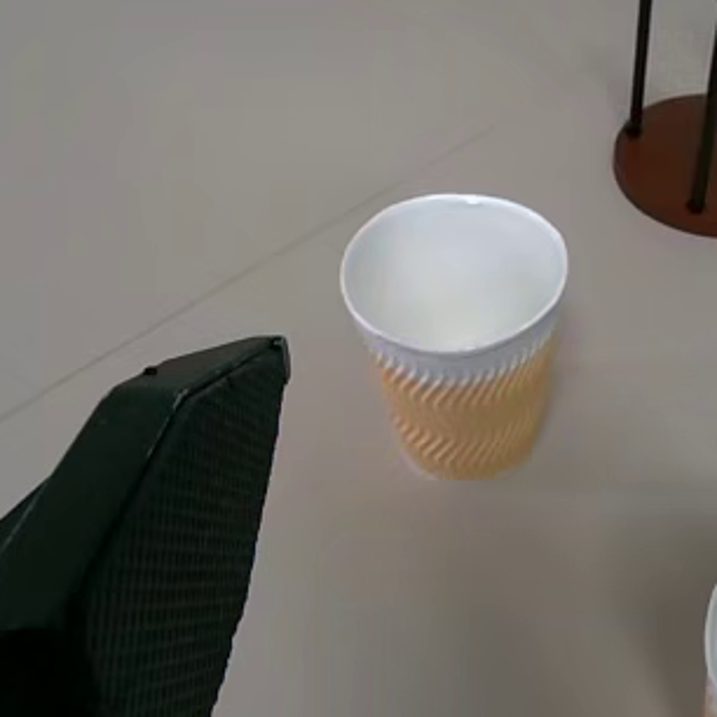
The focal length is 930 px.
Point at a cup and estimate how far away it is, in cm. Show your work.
Pixel: (455, 280)
Opposite edges: (453, 195), (453, 476)
Span in pixels = 476 − 195 = 281 px
True span ≈ 9.6 cm
Depth = focal length × true span / span in pixels = 930 × 9.6 / 281 = 31.8 cm
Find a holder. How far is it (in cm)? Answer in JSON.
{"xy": [673, 141], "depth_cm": 45.9}
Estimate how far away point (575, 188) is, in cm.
45.1
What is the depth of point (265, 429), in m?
0.095
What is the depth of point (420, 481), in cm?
34.1
